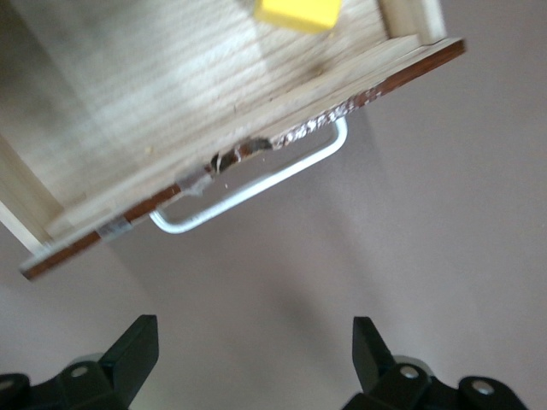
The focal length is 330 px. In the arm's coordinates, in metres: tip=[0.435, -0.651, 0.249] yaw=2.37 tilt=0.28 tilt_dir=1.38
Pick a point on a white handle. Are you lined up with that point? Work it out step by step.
White handle: pixel (256, 184)
Going straight down, the gripper lands at: (234, 194)
Error right in the image: about 0.014 m
Error up in the image: about 0.047 m
Image right, in the arm's axes = (cos(yaw), sin(yaw)) = (cos(2.37), sin(2.37)) = (-0.717, 0.697)
Image up, in the arm's axes = (-sin(yaw), cos(yaw)) = (-0.697, -0.717)
Move = error right * image right + error up * image up = 0.014 * (-0.717, 0.697) + 0.047 * (-0.697, -0.717) = (-0.043, -0.024) m
Target = tip + move = (0.435, -0.651) + (-0.043, -0.024) = (0.392, -0.675) m
Length of the move = sqrt((-0.043)^2 + (-0.024)^2) = 0.049 m
Lined up (within 0.02 m)? 0.049 >= 0.02, so no
